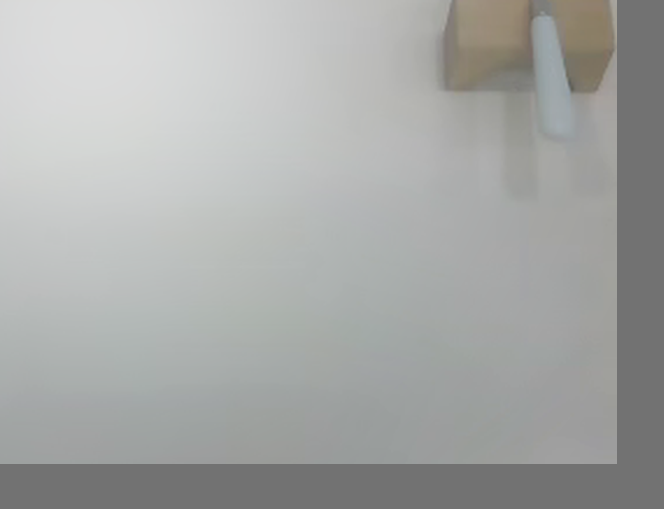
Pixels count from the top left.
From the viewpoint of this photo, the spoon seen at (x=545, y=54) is fifty-seven centimetres away.
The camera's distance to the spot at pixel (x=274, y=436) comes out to fifty-one centimetres.
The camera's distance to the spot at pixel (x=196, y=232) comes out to fifty-five centimetres.
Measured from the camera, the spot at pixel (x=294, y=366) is fifty-three centimetres away.
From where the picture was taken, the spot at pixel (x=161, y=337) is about fifty-three centimetres away.
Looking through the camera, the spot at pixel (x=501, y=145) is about fifty-eight centimetres away.
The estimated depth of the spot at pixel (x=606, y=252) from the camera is fifty-six centimetres.
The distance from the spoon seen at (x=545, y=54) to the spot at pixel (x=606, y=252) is eight centimetres.
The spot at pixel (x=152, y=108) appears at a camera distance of fifty-eight centimetres.
